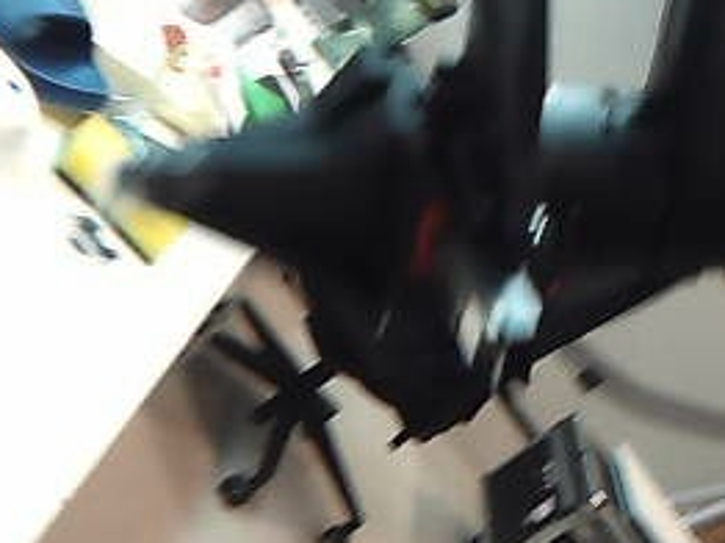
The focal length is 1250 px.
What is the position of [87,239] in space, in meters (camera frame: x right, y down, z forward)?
(-0.190, -0.024, 0.908)

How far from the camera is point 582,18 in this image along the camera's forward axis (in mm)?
3429

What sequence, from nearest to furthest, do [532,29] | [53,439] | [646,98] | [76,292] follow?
[532,29] → [646,98] → [53,439] → [76,292]

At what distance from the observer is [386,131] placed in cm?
34.4

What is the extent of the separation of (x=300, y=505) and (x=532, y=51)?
2775 millimetres

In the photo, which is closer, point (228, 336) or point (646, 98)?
point (646, 98)

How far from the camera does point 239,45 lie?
1.380 meters

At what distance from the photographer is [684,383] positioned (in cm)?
366.3

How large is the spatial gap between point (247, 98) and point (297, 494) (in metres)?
1.945

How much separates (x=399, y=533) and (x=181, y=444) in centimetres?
94.8

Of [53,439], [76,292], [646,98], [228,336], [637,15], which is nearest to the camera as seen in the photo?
[646,98]

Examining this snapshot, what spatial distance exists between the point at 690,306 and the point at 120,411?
9.905 feet

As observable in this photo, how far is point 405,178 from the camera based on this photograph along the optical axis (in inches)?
13.36

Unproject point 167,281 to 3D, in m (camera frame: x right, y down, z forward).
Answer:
(-0.147, 0.006, 0.986)

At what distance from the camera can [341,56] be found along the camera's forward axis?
1944 mm

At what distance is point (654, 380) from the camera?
3665 mm

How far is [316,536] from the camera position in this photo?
301.6 centimetres

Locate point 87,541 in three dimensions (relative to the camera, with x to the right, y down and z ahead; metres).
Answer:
(-0.457, 0.450, 2.255)

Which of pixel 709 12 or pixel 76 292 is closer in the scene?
pixel 709 12

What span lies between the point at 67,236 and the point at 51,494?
242 mm

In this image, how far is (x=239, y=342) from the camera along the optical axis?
3101 millimetres

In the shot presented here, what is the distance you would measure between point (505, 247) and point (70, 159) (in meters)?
0.663
